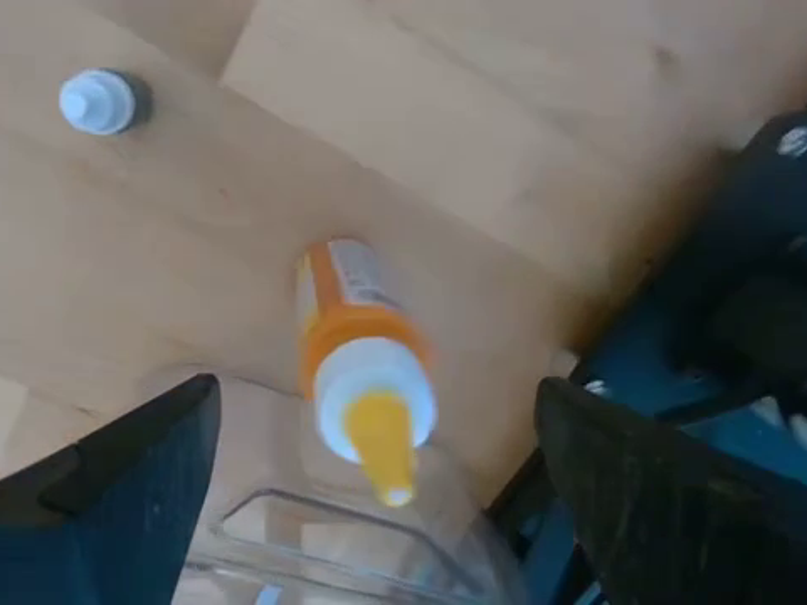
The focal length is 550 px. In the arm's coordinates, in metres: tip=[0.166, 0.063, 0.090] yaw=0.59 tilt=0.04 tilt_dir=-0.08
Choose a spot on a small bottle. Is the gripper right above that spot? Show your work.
Small bottle: at (105, 98)
Spot straight below the gripper: (372, 353)
Gap right in the picture ≈ -0.069 m
Gap up in the picture ≈ 0.053 m
Picture right, in the arm's axes = (cos(yaw), sin(yaw)) = (cos(0.59), sin(0.59)) = (0.831, 0.556)
Picture up, in the arm's axes = (-sin(yaw), cos(yaw)) = (-0.556, 0.831)
Move = gap right × picture right + gap up × picture up = -0.069 × (0.831, 0.556) + 0.053 × (-0.556, 0.831) = (-0.087, 0.006) m
Target = tip + move = (0.166, 0.063) + (-0.087, 0.006) = (0.079, 0.069) m
Length of the move = √((-0.087)² + 0.006²) = 0.087 m
Lined up (within 0.02 m)? 0.087 ≥ 0.02, so no
